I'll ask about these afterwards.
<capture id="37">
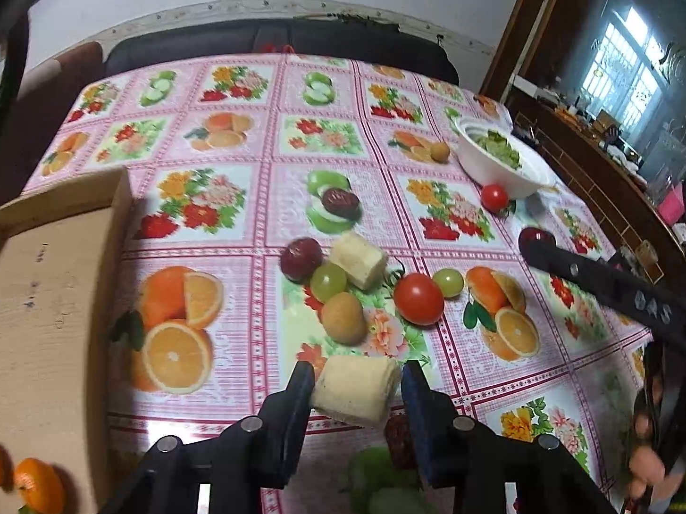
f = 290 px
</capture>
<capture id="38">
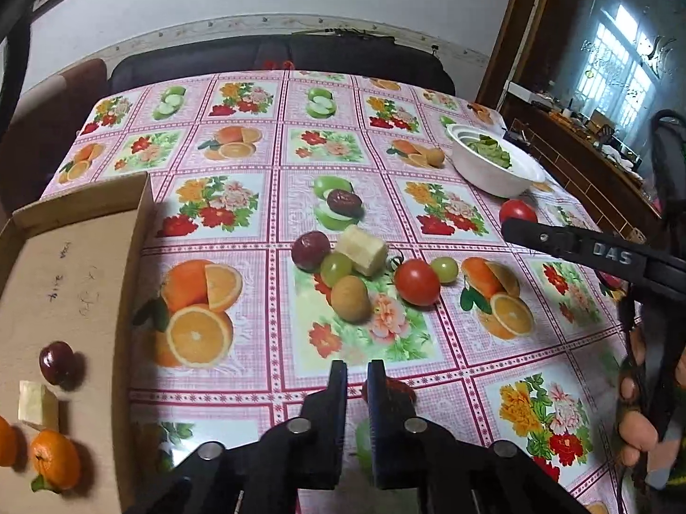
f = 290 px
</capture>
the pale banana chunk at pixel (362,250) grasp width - 27 millimetres
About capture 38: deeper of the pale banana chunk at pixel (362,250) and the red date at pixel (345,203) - the red date
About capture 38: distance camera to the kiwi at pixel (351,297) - 184 millimetres
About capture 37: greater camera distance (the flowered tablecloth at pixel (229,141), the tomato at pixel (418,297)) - the flowered tablecloth
